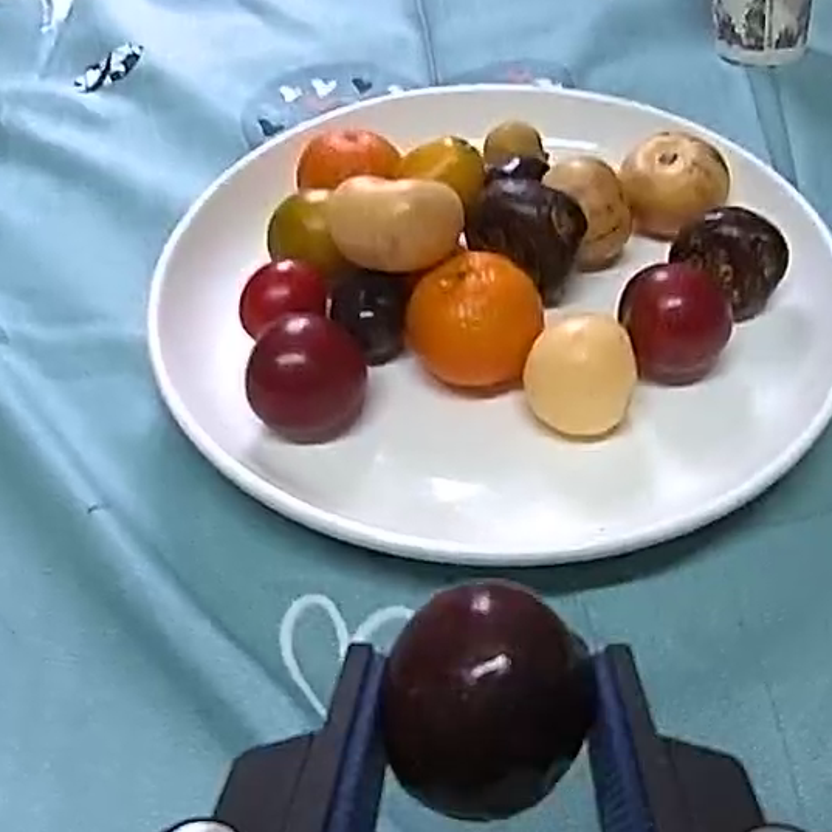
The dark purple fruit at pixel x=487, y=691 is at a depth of 4 inches.
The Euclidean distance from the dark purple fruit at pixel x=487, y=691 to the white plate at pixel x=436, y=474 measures 8 inches.
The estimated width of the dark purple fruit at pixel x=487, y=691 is 1 inch.
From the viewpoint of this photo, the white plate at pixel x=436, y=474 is 12 inches away.
